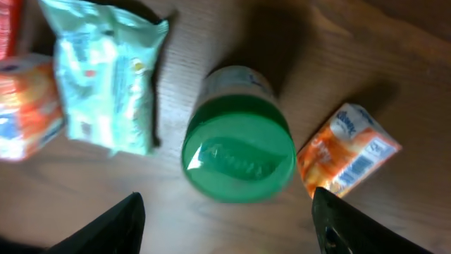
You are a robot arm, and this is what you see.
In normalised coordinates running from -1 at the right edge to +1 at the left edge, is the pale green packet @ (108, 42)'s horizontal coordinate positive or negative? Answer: Positive
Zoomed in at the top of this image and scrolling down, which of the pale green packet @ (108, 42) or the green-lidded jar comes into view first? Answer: The pale green packet
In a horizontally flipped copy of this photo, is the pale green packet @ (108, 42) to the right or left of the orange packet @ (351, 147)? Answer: Right
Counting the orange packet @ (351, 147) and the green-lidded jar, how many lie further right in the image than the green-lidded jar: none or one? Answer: One
